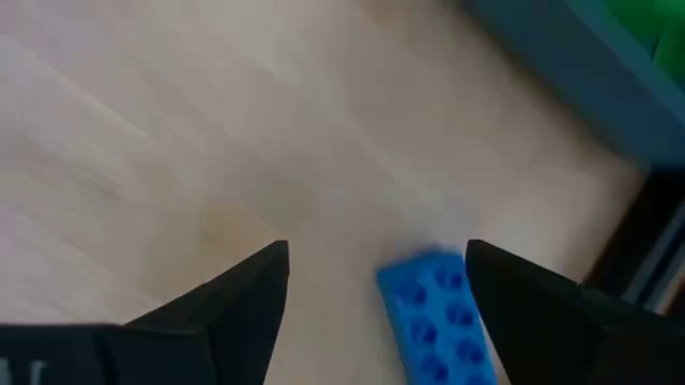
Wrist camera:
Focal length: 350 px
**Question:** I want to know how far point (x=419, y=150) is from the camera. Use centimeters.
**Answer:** 15.0 centimeters, roughly.

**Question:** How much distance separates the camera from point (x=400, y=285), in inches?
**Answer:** The depth is 5.1 inches.

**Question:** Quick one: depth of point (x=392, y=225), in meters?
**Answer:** Approximately 0.147 meters.

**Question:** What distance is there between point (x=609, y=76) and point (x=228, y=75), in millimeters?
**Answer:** That's roughly 141 millimeters.

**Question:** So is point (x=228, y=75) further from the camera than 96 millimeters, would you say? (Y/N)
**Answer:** Y

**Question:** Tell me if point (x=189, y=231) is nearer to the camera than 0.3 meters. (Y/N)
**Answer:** Y

